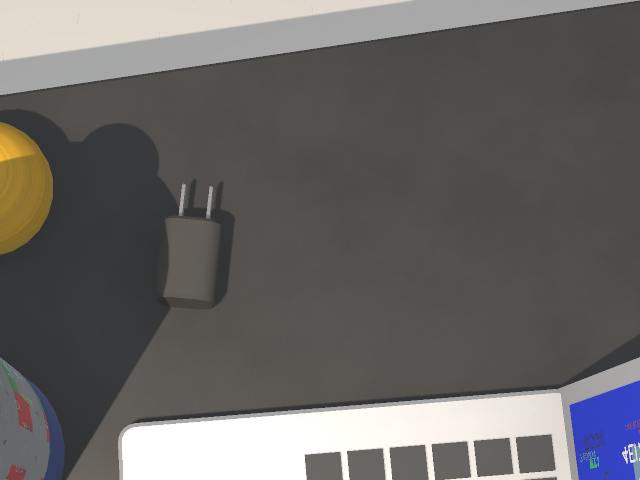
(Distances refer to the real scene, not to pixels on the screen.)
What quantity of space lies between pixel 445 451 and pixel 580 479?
6.0 cm

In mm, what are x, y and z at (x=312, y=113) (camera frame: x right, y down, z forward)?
(-4, -61, 682)

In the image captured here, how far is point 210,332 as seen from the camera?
0.656 meters

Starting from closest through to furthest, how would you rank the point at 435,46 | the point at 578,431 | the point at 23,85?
the point at 578,431 → the point at 435,46 → the point at 23,85

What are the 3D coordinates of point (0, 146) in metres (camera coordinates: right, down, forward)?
(-0.140, -0.041, 0.620)

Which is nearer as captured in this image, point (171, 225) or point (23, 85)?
point (171, 225)

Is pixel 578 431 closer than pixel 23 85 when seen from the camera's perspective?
Yes

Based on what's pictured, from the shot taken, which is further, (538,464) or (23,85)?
(23,85)

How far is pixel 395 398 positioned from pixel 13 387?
18.7 cm

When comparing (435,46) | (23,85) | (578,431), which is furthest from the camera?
(23,85)

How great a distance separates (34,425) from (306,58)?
23.0 cm

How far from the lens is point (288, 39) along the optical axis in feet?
4.518

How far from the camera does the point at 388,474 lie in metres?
0.629

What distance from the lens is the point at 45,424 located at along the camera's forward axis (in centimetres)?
59.8

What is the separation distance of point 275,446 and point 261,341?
0.052 meters

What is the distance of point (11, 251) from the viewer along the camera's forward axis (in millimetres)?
646

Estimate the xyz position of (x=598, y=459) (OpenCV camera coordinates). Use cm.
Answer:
(11.9, 9.4, 60.2)

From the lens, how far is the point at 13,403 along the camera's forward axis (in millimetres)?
531

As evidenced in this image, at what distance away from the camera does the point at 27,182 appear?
0.622m

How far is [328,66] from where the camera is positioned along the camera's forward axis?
2.259ft

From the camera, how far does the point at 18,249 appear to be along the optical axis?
0.664m

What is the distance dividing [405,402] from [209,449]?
3.57 inches

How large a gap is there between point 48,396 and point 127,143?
12.6cm
